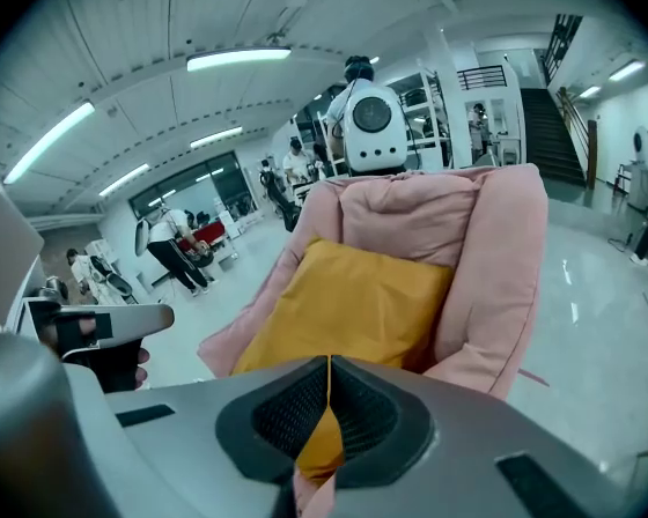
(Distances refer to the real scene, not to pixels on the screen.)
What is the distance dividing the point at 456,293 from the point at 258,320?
19.46 inches

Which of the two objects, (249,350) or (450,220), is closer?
(450,220)

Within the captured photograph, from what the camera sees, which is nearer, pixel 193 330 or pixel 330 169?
pixel 193 330

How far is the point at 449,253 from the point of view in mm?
321

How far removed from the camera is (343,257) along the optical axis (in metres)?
0.414

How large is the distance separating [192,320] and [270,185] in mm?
1853

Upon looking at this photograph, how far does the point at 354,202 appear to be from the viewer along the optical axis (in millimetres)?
490

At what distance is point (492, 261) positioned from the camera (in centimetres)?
20.8

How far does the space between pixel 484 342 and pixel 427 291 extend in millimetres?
146

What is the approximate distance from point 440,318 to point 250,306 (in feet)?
1.688

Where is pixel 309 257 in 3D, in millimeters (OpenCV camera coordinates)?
(-39, -5, 471)

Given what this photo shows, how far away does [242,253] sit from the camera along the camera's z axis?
3.255 m

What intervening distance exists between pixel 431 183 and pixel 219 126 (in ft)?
15.406

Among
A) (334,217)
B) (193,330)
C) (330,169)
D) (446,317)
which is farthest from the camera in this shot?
(330,169)

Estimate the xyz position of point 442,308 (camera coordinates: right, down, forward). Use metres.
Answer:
(0.237, 0.096, 0.301)

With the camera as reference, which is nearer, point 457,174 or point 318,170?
point 457,174

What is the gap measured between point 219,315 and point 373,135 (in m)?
1.988

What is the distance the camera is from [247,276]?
226.7 cm

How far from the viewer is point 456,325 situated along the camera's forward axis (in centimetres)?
22.9

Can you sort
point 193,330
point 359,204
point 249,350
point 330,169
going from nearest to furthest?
point 249,350, point 359,204, point 193,330, point 330,169

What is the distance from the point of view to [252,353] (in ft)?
1.195

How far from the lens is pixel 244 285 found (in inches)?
81.56

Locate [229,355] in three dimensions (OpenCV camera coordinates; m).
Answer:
(-0.269, 0.269, 0.422)
